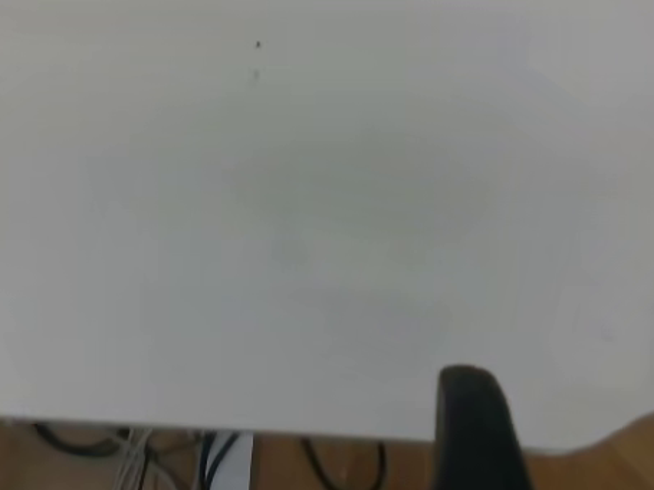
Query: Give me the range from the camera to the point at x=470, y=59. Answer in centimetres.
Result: 54cm
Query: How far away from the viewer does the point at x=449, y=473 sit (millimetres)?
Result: 103mm
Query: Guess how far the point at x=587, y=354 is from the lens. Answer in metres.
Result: 0.48m
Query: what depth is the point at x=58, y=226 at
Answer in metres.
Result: 0.51m
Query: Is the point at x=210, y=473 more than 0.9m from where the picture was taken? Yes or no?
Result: Yes
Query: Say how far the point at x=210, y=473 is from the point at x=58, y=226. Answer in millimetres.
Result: 1126mm
